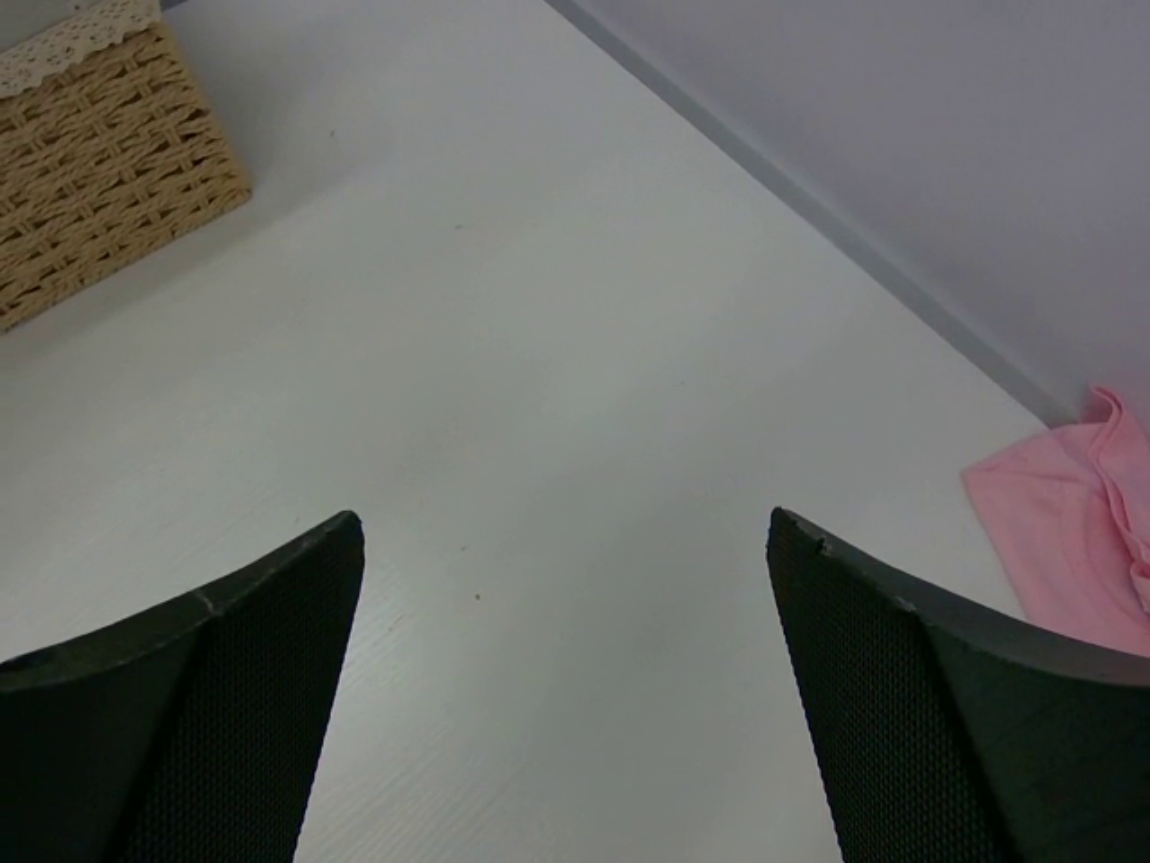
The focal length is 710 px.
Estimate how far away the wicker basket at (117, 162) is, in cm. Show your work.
Actual size ≈ 12.1 cm
Edge pixels: (35, 89), (128, 263)
Size in the image = √((128 - 35)² + (263 - 89)²) = 197 px
Depth = focal length × actual size / size in the image = 710 × 12.1 / 197 = 43.6 cm
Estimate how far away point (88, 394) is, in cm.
42.9
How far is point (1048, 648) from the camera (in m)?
0.078
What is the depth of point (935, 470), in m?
0.446
